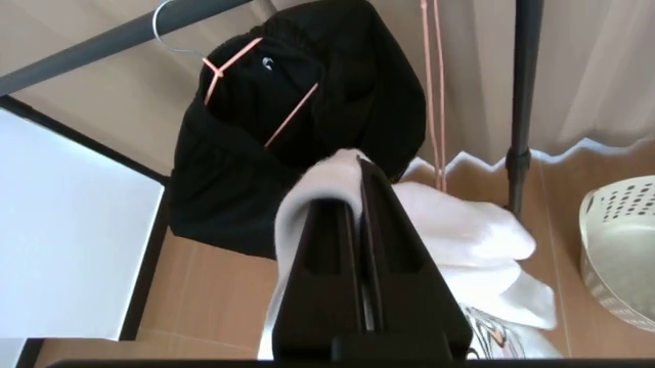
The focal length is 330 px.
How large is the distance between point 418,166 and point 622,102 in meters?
0.678

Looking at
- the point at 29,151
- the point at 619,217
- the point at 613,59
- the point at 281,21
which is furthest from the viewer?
the point at 29,151

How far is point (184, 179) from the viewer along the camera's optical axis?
0.466 metres

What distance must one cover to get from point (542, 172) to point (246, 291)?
4.542 feet

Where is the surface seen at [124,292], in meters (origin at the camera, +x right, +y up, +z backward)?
(-1.037, -0.554, -1.679)

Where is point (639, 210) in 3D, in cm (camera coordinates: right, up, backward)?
(93.2, -7.5, -98.1)

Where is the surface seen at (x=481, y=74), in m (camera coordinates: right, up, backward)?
(0.422, 0.303, -0.900)

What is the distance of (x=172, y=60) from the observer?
0.953 meters

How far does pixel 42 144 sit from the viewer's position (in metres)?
1.309

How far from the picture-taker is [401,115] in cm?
57.5

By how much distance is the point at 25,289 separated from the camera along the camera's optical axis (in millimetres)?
1304

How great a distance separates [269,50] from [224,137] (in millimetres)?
142

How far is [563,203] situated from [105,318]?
206.1 cm

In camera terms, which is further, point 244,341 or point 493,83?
point 244,341

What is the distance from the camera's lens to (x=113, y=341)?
5.938 feet

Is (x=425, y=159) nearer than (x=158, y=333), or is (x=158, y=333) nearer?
(x=425, y=159)

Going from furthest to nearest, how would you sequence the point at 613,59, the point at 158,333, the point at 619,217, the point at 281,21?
1. the point at 158,333
2. the point at 619,217
3. the point at 613,59
4. the point at 281,21

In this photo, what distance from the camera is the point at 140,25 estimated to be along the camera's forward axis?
1.139 ft

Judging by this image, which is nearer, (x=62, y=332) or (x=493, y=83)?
(x=493, y=83)

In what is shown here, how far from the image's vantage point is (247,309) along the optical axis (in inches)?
60.99

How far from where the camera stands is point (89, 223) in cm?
150.4

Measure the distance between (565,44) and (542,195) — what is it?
0.615 m

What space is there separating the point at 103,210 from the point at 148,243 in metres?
0.326
